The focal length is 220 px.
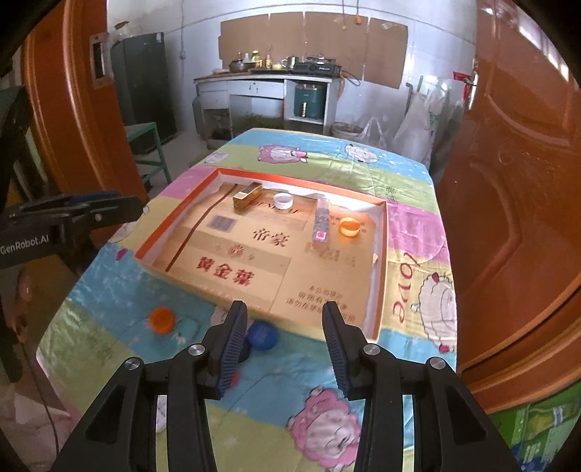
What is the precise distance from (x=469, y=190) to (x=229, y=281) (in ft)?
2.727

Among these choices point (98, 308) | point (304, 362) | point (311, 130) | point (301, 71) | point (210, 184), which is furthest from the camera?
point (311, 130)

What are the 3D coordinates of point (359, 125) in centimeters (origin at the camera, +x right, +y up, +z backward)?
(66.2, 112.0, -173.5)

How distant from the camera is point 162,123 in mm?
2096

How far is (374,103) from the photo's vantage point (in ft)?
5.050

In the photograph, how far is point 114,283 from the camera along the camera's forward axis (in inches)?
9.74

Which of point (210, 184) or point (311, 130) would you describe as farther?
point (311, 130)

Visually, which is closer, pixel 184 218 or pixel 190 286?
pixel 190 286

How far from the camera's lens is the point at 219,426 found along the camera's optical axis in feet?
0.498

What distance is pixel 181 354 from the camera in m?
0.072

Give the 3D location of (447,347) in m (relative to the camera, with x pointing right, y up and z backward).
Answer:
(0.192, -0.118, -0.198)

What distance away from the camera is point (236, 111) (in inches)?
66.30

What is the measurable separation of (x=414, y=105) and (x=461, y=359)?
1456 mm

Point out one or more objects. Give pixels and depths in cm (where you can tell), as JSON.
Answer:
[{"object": "white cap", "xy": [283, 200], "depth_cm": 35.0}, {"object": "green stool", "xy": [159, 145], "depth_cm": 135.2}, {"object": "blue cap", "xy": [262, 336], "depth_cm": 20.4}, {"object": "long clear tube", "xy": [321, 220]}, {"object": "shallow orange-rimmed cardboard tray", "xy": [380, 254], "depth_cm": 27.5}, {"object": "orange cap", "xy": [350, 226], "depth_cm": 31.2}]

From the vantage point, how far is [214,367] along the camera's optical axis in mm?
70

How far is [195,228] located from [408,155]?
1.356 metres

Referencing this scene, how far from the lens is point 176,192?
38.3cm

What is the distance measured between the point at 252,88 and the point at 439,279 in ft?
5.834
